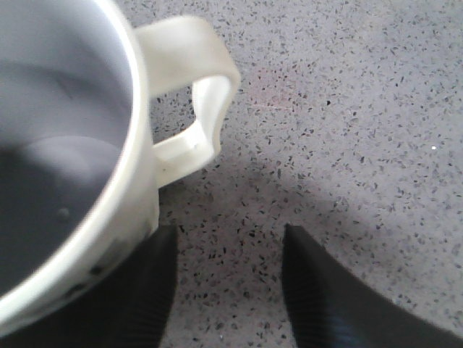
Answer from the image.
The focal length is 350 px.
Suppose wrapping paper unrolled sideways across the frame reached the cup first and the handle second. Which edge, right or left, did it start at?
left
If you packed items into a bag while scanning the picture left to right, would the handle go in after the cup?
yes
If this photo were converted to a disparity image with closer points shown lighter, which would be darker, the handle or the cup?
the cup
